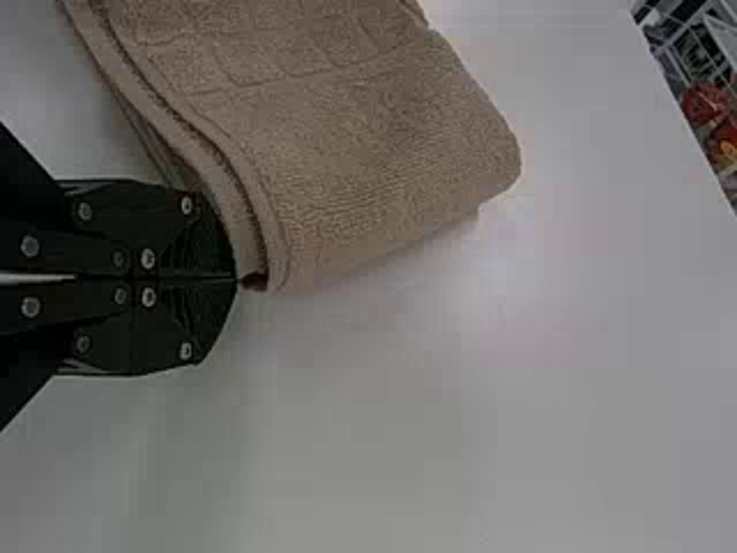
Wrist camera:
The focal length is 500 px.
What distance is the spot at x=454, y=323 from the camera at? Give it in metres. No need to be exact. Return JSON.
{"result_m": 0.25}
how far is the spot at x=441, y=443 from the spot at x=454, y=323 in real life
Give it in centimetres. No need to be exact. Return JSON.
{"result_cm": 6}
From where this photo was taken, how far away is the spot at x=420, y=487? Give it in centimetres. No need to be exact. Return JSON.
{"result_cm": 20}
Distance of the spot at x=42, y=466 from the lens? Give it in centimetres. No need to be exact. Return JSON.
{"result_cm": 16}
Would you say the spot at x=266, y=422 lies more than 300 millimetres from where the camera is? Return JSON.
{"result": false}
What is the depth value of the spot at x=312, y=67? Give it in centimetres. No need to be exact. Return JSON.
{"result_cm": 26}
